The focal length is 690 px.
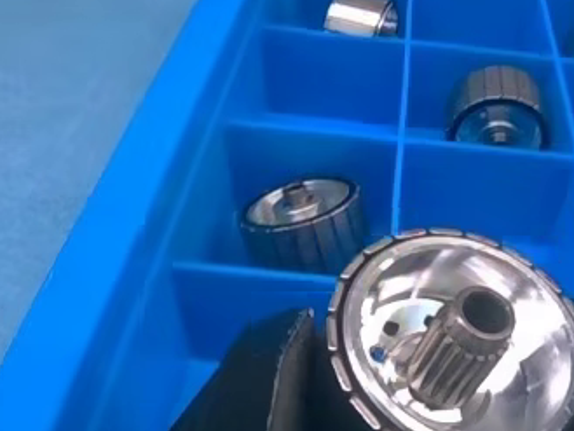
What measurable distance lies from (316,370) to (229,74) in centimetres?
11.8

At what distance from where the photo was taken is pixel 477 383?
0.086 m

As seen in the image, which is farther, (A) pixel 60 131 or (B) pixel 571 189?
(A) pixel 60 131

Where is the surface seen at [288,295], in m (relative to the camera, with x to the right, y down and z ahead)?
(0.001, 0.018, 0.150)

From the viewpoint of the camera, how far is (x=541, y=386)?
0.282ft

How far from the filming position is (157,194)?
0.467 feet

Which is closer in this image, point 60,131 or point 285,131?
point 285,131

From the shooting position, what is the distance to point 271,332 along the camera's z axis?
3.54 inches

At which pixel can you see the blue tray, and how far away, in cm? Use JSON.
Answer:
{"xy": [173, 266], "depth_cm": 15.0}

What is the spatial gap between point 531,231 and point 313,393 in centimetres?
12.2

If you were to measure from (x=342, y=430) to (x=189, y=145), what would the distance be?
89 mm

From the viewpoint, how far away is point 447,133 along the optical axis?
218mm

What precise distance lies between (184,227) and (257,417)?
0.092m

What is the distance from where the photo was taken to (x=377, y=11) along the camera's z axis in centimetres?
24.7

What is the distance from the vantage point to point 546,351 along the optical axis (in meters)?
0.088

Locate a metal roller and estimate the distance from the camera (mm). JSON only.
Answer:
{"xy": [451, 374], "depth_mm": 85}

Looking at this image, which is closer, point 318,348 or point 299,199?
point 318,348

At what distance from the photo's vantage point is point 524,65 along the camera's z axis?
0.222m

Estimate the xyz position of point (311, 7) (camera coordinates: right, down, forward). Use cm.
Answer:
(1.0, -7.9, 27.0)
